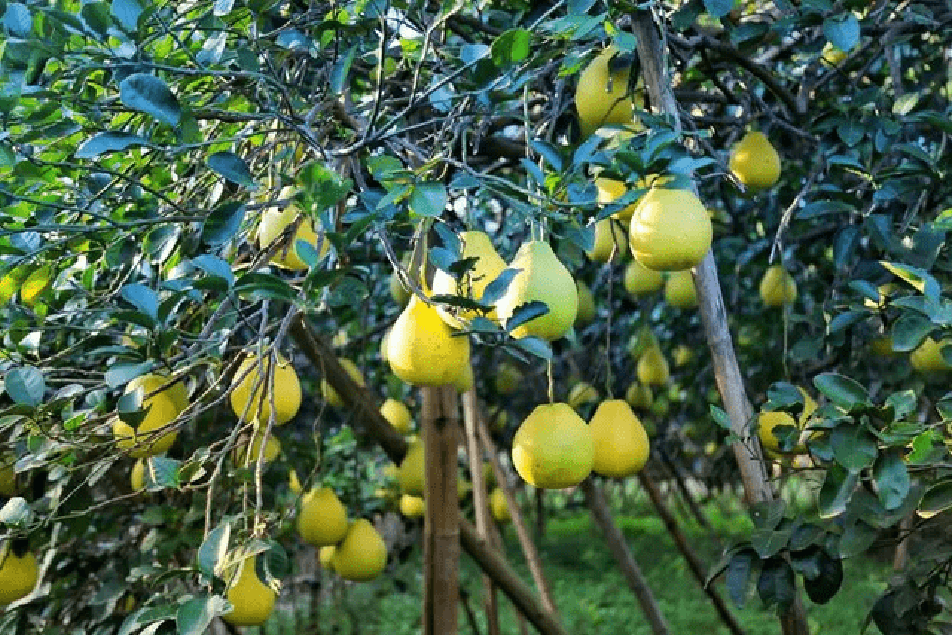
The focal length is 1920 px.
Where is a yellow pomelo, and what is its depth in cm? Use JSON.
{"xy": [543, 290], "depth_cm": 314.4}
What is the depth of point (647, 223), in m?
3.367
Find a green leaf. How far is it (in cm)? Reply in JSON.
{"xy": [109, 144], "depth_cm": 319.3}
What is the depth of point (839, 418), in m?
3.387
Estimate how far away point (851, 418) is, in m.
3.400
